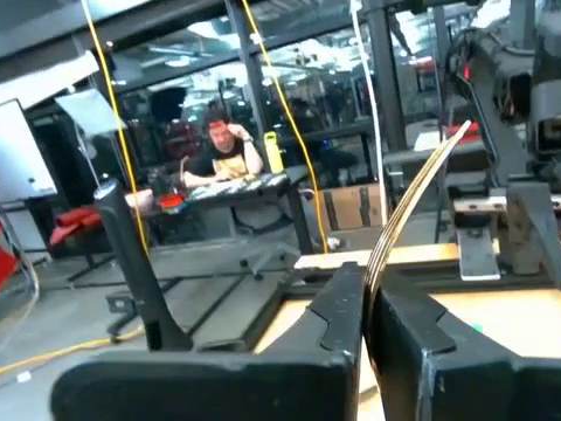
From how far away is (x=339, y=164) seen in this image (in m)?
3.441

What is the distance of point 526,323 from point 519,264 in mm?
87

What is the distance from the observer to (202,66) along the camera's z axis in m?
3.624

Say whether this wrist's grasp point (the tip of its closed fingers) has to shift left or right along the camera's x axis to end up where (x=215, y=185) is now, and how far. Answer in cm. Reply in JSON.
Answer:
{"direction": "left", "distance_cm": 40.9}

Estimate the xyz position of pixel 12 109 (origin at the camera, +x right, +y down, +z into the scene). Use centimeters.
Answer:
(-234.2, -88.7, 355.3)

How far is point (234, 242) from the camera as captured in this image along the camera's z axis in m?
3.766

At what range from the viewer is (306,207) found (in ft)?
8.682

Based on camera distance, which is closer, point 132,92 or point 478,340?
point 478,340

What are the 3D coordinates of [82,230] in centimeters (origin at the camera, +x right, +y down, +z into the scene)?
(-118.0, 12.4, 238.4)

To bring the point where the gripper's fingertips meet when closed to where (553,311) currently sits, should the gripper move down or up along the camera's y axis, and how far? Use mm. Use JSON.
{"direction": "down", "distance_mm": 100}

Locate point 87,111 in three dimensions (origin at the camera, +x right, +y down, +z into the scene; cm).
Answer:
(-170.8, -87.8, 354.0)

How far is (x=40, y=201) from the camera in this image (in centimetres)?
407.1

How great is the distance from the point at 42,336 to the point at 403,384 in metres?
3.476

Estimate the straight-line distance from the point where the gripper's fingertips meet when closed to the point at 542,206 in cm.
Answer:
22.3

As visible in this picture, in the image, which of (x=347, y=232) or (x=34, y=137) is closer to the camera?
(x=347, y=232)

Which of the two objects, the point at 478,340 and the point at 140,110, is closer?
the point at 478,340

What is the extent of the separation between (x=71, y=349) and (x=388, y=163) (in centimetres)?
258.8

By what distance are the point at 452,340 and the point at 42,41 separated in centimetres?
437.4

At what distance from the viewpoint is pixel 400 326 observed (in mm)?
66

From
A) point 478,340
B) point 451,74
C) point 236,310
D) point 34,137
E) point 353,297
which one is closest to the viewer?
point 478,340

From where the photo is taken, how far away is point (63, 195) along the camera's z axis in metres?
3.847

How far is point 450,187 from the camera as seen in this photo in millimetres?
309

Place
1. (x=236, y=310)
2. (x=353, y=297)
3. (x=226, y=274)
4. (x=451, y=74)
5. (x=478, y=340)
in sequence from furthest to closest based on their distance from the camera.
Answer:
(x=226, y=274), (x=236, y=310), (x=451, y=74), (x=353, y=297), (x=478, y=340)

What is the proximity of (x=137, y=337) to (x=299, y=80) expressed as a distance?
2.476m

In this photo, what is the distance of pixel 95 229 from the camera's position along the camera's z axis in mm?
2408

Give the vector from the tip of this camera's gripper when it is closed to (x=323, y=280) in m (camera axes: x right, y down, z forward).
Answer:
(0.053, 0.098, 0.531)

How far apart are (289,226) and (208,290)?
779 millimetres
